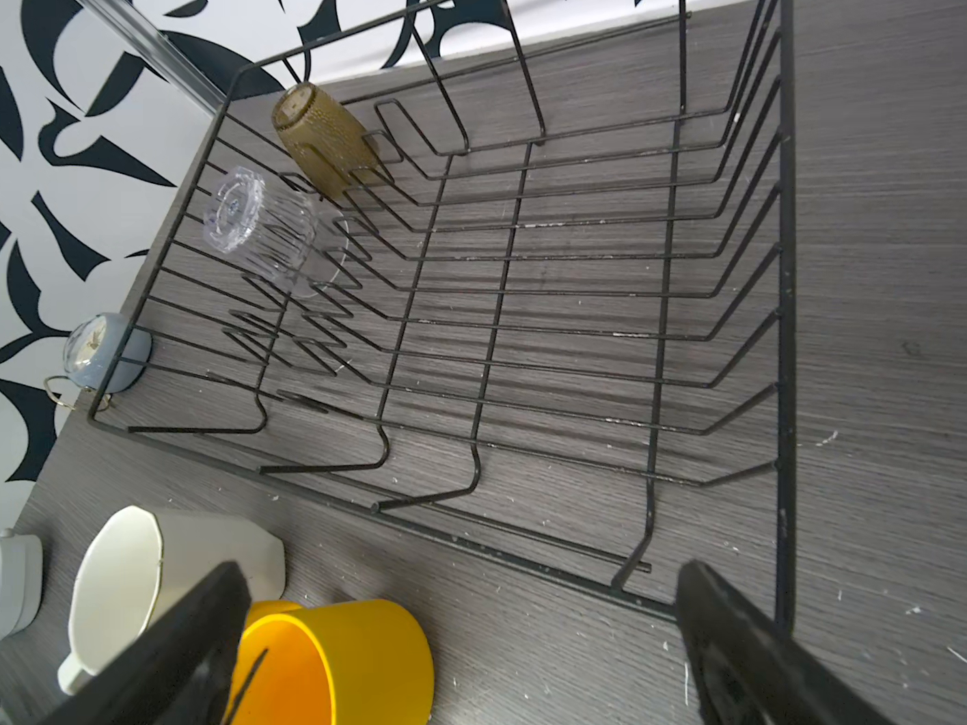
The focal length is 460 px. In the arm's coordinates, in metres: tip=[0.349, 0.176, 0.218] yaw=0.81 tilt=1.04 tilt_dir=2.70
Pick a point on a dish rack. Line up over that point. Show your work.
Dish rack: pixel (545, 335)
Going straight down, the gripper lands at: (631, 580)
Gap right in the picture ~ -0.034 m
Gap up in the picture ~ 0.146 m
Picture right, in the arm's axes = (cos(yaw), sin(yaw)) = (cos(0.81), sin(0.81)) = (0.689, 0.724)
Picture up, in the arm's axes = (-sin(yaw), cos(yaw)) = (-0.724, 0.689)
Move = gap right * picture right + gap up * picture up = -0.034 * (0.689, 0.724) + 0.146 * (-0.724, 0.689) = (-0.129, 0.076) m
Goal = tip + move = (0.349, 0.176) + (-0.129, 0.076) = (0.220, 0.252) m
Length of the move = sqrt((-0.129)**2 + 0.076**2) = 0.150 m
Already lined up (within 0.02 m)? 0.150 >= 0.02, so no
